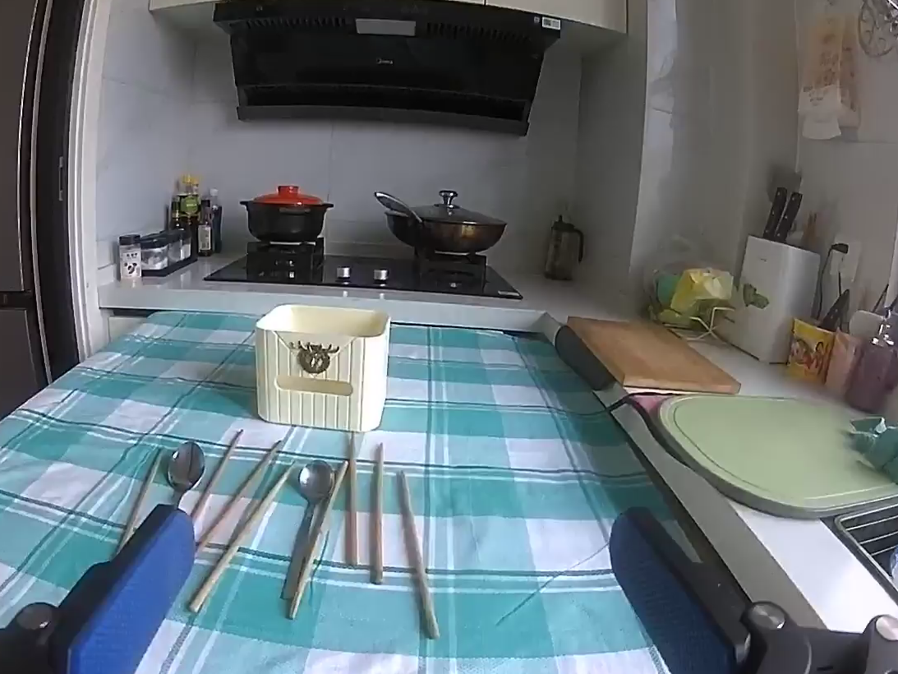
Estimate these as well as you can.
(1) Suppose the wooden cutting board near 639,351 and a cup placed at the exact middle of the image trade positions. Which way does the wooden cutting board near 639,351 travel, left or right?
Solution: Left
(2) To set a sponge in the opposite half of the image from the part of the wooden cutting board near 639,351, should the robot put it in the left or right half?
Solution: Left
